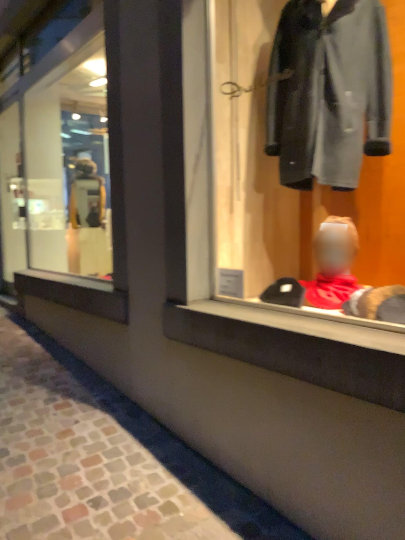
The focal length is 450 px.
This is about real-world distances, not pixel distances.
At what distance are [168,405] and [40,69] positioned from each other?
310 cm

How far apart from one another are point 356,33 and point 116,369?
2297mm

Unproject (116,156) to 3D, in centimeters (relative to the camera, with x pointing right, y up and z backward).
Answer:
(-51, 64, -267)

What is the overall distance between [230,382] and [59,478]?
86 centimetres

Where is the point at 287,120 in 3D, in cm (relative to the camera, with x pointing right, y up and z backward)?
(42, 71, -224)

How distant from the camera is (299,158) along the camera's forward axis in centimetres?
215

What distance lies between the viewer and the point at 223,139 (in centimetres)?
227

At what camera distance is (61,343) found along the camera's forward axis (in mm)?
3682

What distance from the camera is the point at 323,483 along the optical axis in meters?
1.62

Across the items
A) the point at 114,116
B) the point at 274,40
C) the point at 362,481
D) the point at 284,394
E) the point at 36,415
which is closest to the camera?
the point at 362,481

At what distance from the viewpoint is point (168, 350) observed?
7.75 ft

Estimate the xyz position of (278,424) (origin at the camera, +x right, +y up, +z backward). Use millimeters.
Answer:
(301, -626, -1775)

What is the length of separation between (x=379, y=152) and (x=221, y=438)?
1.60 m

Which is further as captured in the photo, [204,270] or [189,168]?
[204,270]

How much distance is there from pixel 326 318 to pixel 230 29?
156 centimetres

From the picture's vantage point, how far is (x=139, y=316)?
2562 mm

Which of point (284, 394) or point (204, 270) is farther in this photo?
point (204, 270)

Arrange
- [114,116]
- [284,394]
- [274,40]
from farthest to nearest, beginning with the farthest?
1. [114,116]
2. [274,40]
3. [284,394]

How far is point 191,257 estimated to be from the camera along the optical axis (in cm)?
219

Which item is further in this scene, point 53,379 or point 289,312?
point 53,379

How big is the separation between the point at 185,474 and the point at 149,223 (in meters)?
1.24

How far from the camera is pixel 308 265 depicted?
2498 millimetres

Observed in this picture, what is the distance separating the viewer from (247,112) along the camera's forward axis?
2426 millimetres
